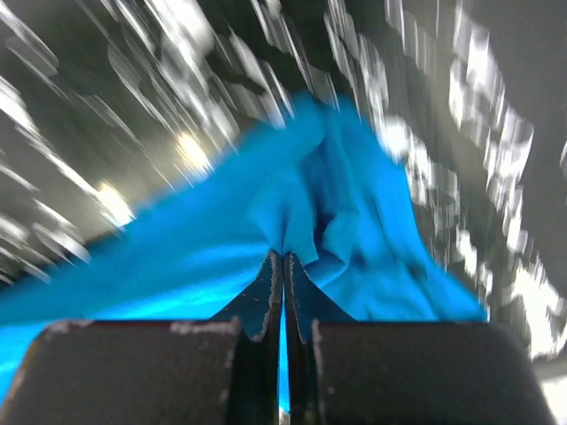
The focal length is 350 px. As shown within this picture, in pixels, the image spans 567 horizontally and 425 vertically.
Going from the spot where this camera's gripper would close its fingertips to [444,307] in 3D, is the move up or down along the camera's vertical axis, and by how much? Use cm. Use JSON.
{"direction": "down", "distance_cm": 5.1}

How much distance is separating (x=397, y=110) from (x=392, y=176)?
0.04 m

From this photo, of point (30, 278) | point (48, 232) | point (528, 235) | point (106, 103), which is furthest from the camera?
point (30, 278)

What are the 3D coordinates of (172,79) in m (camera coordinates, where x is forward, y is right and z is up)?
(0.206, -0.069, 0.082)

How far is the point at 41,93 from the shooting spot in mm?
215

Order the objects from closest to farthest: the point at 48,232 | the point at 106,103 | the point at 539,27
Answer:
1. the point at 539,27
2. the point at 106,103
3. the point at 48,232

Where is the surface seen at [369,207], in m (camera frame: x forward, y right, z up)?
(0.228, 0.054, 0.006)

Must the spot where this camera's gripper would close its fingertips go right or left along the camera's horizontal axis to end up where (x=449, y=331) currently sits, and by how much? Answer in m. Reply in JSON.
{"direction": "right", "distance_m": 0.018}

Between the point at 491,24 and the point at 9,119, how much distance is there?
29.6 centimetres

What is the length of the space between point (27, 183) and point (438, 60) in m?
0.28

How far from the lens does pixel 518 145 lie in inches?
8.30

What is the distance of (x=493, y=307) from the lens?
0.889 feet

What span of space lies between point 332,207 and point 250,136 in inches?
2.73

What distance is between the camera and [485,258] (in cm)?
25.0

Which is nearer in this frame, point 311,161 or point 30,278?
point 311,161

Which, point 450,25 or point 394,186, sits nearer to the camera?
point 450,25

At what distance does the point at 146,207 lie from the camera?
24.8 centimetres

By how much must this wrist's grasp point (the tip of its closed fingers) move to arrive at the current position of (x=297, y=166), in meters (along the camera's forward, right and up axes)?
(0.068, 0.008, 0.051)

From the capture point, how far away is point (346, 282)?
250 mm

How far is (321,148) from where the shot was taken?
21.3cm

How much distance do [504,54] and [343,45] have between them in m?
0.09

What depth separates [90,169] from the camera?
23.7 centimetres

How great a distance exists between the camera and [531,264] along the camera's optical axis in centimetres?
25.0

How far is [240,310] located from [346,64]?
0.16m

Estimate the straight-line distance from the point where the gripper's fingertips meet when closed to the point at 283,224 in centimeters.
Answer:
7.8

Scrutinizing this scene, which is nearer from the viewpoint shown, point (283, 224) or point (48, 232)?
point (283, 224)

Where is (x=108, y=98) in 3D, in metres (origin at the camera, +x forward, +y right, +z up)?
(0.214, -0.111, 0.073)
